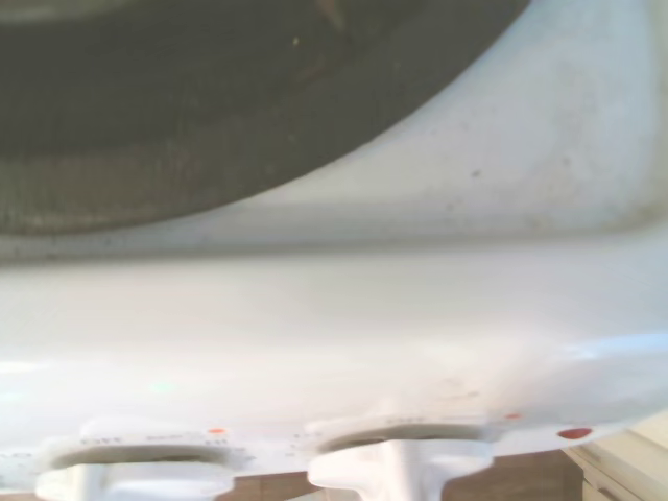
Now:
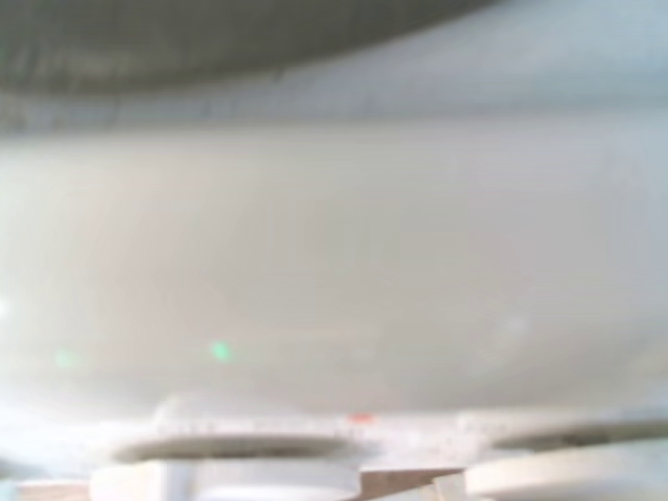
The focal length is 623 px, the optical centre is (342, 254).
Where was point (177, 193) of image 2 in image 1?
[108, 301]
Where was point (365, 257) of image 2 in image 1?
[213, 334]
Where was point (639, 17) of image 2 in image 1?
[364, 202]
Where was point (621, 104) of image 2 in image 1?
[351, 251]
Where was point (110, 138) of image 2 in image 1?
[71, 270]
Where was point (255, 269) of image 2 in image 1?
[151, 341]
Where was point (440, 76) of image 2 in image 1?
[259, 232]
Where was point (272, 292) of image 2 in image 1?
[161, 354]
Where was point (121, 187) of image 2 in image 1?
[77, 297]
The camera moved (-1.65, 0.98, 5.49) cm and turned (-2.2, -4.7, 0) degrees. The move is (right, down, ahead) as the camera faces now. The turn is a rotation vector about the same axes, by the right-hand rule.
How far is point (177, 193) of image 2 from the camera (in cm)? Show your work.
In image 1: (108, 301)
Lens distortion: small
With the camera's turn undone = (108, 301) rotated by (2.2, 4.7, 0) degrees = (165, 276)
Disparity in y = 276 - 193 = 83 px
Pixels from centre = 276 - 254 = 22 px
Depth = (focal length * move down - pixels from centre * move ahead) / disparity = (623 * 0.98 - 22 * 5.49) / 83 = (610.54 - 120.78) / 83 = 489.76 / 83 = 5.9 cm
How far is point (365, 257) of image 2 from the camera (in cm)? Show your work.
In image 1: (213, 334)
Lens distortion: small
With the camera's turn undone = (213, 334) rotated by (2.2, 4.7, 0) degrees = (266, 309)
Disparity in x = 266 - 365 = -99 px
Pixels from centre = 266 - 342 = -76 px
Depth = (focal length * move right - pixels from centre * move ahead) / disparity = (623 * (-1.65) - (-76) * 5.49) / (-99) = (-1027.95 - (-417.24)) / (-99) = -610.71 / (-99) = 6.2 cm
